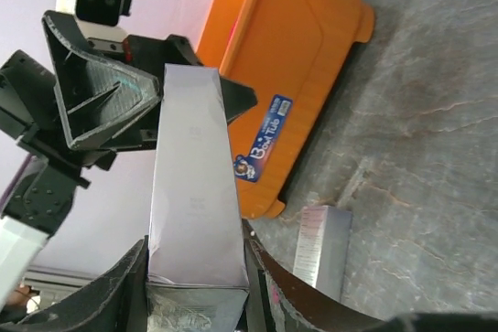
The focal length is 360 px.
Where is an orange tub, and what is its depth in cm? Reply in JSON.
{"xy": [279, 36], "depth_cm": 41.0}
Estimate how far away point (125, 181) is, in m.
0.742
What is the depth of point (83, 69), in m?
0.247
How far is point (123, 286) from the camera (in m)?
0.095
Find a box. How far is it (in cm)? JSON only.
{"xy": [198, 279], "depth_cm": 12.0}
